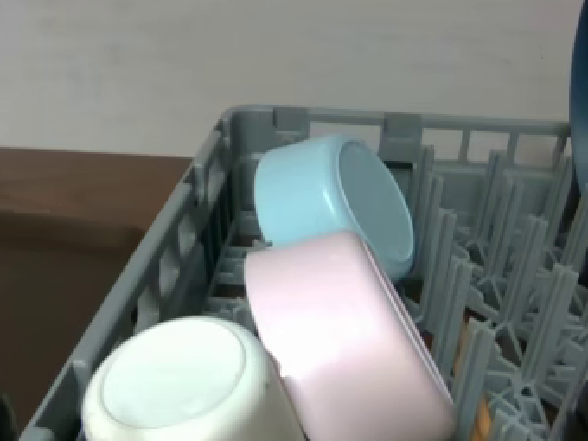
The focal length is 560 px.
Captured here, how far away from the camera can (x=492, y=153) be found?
47.2 cm

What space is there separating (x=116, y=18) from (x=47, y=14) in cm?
7.4

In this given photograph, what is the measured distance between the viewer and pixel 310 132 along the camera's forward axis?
0.501m

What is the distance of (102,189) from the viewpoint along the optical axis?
0.563 metres

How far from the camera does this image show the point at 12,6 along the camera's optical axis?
57.6cm

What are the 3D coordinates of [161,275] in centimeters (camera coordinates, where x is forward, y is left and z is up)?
(30.3, 7.2, -3.0)

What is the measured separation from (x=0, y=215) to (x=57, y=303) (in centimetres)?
14.3

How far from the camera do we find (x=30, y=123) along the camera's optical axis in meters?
0.637

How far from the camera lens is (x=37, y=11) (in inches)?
22.67

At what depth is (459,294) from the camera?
30.1 cm

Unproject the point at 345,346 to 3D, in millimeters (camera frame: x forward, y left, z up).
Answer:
(199, -18, -45)

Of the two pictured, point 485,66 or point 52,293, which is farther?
point 485,66

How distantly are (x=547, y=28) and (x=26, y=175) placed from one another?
0.545m

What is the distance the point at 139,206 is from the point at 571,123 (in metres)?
0.376

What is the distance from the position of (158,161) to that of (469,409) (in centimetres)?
46.0

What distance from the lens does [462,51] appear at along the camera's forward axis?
0.562 metres

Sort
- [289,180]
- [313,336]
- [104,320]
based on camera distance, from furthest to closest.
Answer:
[289,180] → [104,320] → [313,336]

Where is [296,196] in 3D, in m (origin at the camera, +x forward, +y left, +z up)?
(0.321, -0.001, 0.014)

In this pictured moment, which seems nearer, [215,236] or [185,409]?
[185,409]

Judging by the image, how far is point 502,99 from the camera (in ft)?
1.907

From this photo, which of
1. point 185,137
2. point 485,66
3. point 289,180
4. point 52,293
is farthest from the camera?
point 185,137

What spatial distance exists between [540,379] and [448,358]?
53 mm

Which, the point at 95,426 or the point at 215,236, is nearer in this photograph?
the point at 95,426
